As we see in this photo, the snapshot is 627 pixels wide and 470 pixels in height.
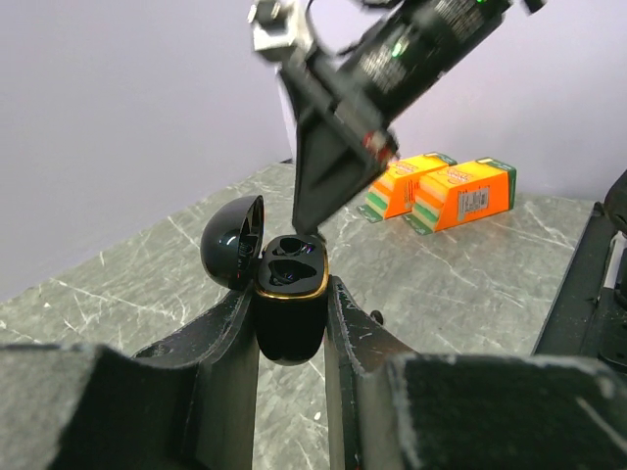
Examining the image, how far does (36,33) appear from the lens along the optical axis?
57.5 cm

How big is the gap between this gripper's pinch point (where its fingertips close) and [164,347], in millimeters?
75

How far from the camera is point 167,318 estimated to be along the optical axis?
0.51 meters

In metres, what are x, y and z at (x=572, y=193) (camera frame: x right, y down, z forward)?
(0.437, -0.074, 0.637)

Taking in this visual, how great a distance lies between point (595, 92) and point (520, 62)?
0.375 ft

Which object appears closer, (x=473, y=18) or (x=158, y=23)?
(x=473, y=18)

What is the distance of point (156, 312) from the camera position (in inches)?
20.68

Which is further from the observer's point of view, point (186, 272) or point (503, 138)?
point (503, 138)

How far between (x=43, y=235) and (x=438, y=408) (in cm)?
78.0

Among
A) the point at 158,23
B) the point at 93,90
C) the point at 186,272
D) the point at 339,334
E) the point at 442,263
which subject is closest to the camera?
the point at 339,334

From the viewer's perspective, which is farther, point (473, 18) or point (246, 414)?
point (473, 18)

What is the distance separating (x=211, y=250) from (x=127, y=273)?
597mm

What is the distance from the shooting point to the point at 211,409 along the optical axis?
0.06 meters

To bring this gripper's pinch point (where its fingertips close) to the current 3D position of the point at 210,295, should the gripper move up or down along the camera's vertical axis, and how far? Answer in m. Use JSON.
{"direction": "down", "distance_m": 0.064}

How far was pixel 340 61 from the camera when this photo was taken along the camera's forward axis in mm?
264

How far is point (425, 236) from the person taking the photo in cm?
57.4

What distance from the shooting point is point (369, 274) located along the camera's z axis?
51.7 cm

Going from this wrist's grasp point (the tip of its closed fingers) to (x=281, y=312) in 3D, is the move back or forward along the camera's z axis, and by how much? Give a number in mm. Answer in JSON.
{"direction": "back", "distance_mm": 39}

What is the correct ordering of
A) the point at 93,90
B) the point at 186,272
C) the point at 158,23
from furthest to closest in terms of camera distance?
1. the point at 158,23
2. the point at 93,90
3. the point at 186,272

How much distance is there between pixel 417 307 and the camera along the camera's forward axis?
0.45 meters

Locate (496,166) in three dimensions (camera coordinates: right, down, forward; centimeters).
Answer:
(28.3, -10.8, 58.6)

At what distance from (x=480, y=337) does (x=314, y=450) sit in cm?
20.1

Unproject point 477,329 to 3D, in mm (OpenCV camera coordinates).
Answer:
(174, 97, 401)

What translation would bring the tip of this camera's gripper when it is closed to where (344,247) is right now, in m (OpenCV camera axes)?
(0.055, -0.003, 0.439)

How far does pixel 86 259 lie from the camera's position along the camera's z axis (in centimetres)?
70.6

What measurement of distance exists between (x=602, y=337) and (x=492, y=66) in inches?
18.09

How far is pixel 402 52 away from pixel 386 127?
0.167 feet
